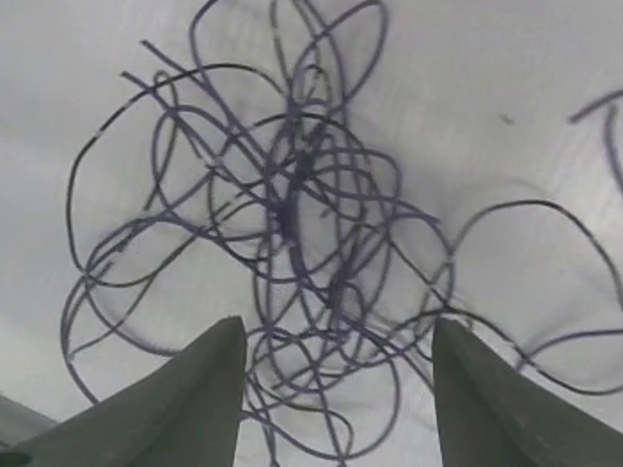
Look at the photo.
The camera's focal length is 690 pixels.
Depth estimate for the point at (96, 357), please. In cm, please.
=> About 28.8 centimetres
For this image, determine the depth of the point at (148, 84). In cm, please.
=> About 26.6 centimetres
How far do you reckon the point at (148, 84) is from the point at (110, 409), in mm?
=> About 191 millimetres
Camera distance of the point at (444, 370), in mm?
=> About 130 millimetres
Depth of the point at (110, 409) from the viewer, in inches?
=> About 3.8 inches
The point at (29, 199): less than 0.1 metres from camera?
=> No
